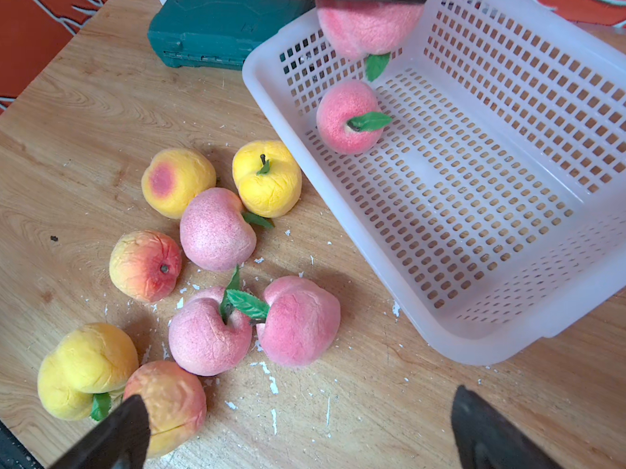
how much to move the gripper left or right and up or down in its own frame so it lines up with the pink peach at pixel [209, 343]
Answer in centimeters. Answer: 7.9 left, 11.0 down
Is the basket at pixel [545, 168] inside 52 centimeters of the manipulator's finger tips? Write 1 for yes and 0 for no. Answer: 1
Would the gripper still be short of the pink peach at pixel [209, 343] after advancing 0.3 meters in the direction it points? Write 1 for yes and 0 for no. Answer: 0
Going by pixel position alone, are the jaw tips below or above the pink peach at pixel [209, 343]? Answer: below
